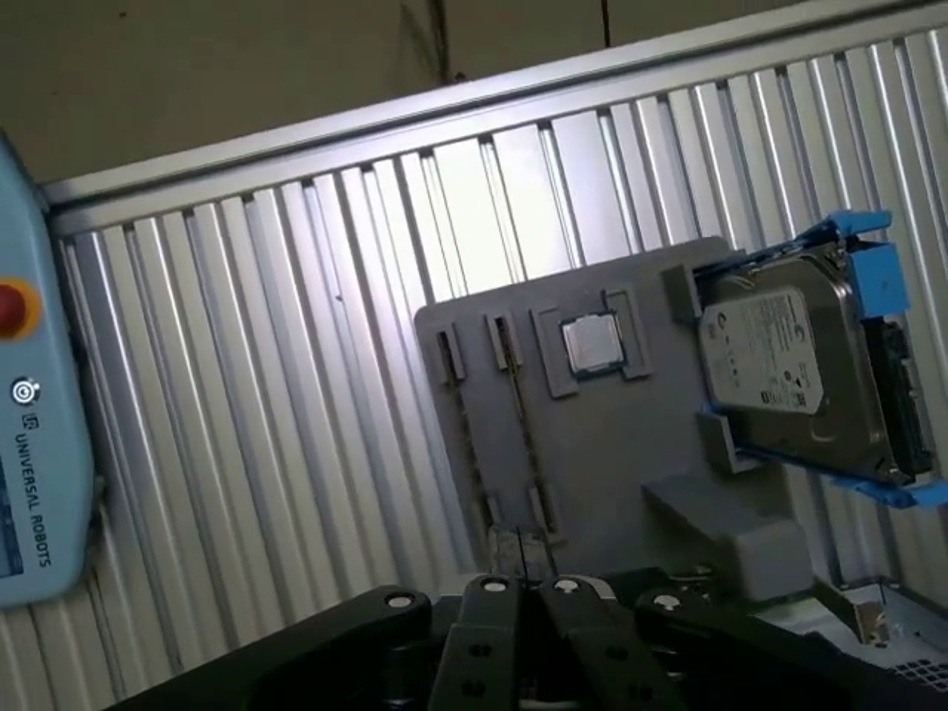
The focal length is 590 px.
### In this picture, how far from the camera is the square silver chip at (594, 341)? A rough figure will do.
I'd estimate 14 in.

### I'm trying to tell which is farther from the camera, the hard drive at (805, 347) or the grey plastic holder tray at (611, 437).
the grey plastic holder tray

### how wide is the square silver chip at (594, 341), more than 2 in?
no

